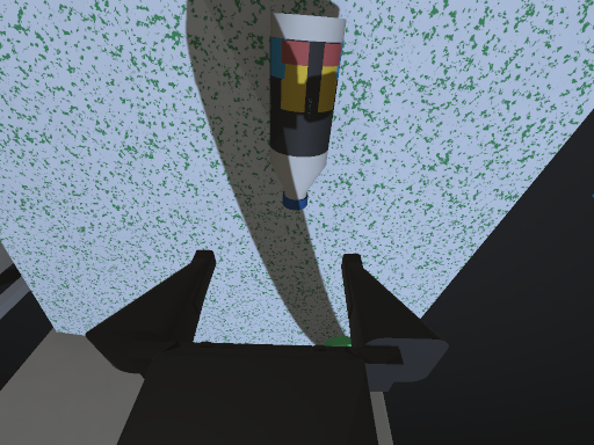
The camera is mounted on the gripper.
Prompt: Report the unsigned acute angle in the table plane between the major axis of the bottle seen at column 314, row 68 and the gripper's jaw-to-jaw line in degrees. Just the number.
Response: 87

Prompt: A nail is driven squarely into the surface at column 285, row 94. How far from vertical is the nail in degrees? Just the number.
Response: 28

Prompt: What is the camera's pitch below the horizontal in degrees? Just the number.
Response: 53

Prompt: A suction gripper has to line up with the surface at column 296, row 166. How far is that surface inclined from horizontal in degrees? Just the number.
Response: 2

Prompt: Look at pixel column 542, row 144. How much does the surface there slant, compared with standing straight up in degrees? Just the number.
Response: 90

